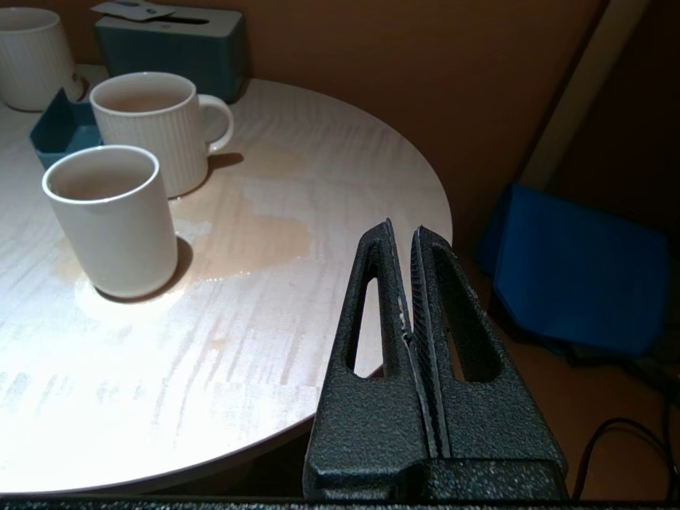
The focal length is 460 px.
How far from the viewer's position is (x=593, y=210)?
74.9cm

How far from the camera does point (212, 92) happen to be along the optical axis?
2.044 feet

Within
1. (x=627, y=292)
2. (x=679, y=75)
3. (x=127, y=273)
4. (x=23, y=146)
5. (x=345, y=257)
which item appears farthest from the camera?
(x=627, y=292)

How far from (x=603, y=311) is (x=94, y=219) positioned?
2.262ft

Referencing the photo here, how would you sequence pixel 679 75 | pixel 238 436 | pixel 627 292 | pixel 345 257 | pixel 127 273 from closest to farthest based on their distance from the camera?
pixel 238 436 < pixel 127 273 < pixel 345 257 < pixel 679 75 < pixel 627 292

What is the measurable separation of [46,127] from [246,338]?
32.5 centimetres

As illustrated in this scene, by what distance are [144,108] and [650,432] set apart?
0.763 m

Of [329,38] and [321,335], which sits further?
[329,38]

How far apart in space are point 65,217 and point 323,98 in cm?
43.7

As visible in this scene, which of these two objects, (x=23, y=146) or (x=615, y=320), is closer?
(x=23, y=146)

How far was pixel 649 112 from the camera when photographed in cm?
66.1

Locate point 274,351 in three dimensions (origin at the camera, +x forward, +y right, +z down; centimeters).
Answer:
(33.9, -4.7, 7.1)

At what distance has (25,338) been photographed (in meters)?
0.341

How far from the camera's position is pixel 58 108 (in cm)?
51.4

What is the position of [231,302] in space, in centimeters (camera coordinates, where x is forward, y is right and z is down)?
(37.4, -8.6, 3.8)

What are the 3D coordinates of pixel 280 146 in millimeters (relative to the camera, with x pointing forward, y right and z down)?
(562, -71, -131)

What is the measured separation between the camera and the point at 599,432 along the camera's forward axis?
23.78 inches

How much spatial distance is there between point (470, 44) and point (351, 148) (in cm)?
27.3

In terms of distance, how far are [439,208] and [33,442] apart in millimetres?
379

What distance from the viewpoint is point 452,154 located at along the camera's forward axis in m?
0.802

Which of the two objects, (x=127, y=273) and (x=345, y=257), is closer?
(x=127, y=273)

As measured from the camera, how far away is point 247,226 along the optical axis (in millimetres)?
447

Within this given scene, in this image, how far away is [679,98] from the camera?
0.638m
